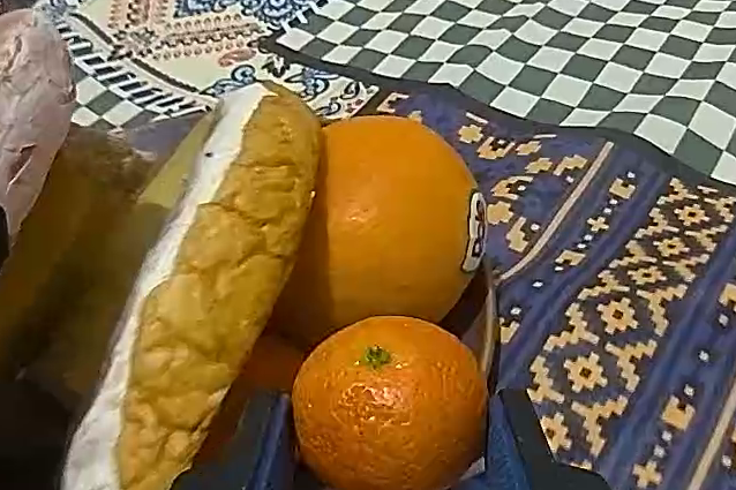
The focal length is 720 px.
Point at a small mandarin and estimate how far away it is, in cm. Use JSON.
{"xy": [392, 422], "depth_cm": 10.8}
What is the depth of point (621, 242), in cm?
20.1
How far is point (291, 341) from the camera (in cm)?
15.7
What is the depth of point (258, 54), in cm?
32.0
